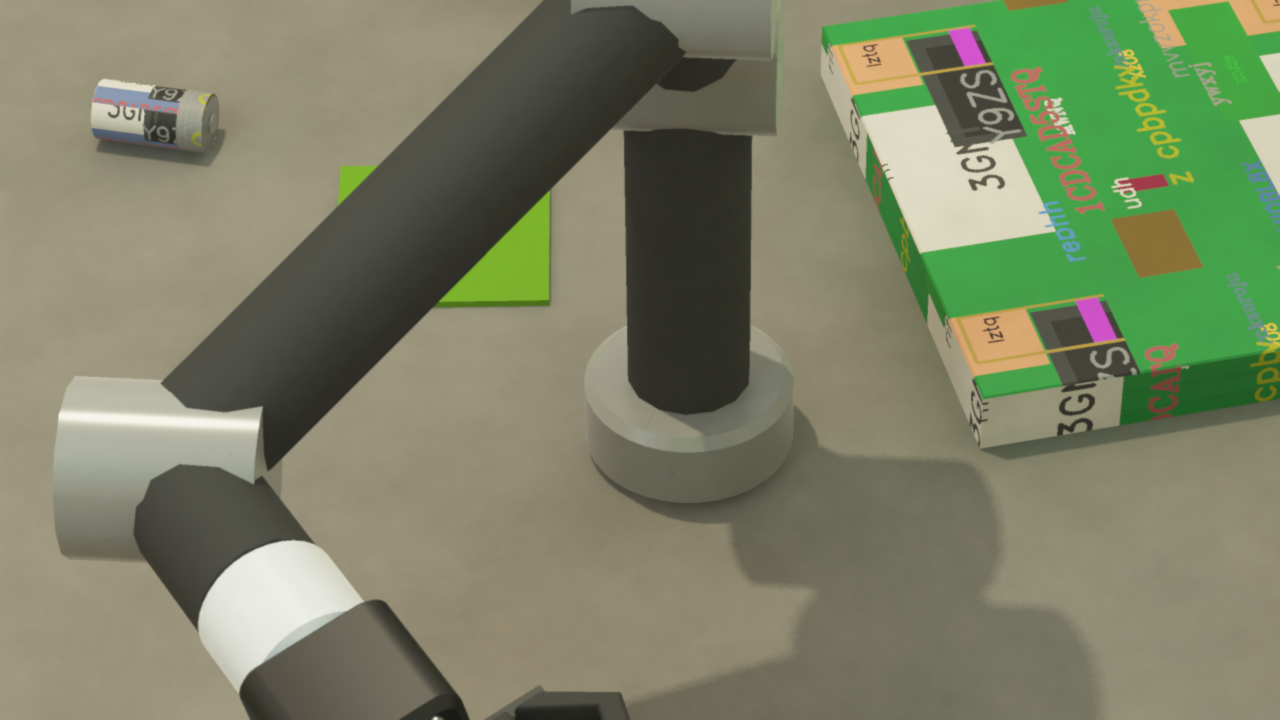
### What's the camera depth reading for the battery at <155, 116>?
1.76 m

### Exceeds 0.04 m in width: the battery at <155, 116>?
no

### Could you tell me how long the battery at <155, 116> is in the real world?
0.05 m

